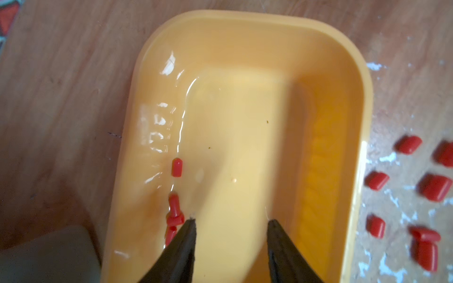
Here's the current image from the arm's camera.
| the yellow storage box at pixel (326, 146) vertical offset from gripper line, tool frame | Up by 0.7 inches. |
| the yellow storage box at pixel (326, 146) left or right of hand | Right. |
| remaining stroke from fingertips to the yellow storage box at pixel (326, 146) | 2.3 inches. |
